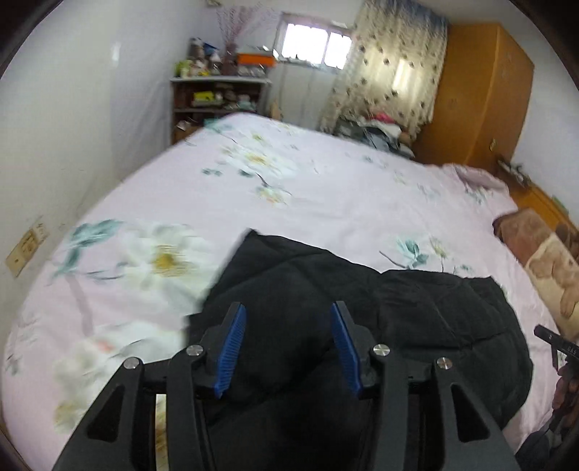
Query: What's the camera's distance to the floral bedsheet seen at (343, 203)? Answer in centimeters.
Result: About 46.1 cm.
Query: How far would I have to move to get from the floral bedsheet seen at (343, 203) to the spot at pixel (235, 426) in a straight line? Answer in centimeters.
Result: About 44.3 cm.
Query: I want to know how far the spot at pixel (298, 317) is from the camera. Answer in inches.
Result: About 5.7 in.
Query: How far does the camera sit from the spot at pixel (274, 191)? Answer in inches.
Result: About 16.1 in.
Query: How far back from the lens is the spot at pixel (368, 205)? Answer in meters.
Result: About 0.486 m.
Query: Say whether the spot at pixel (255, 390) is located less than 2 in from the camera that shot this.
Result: Nope.
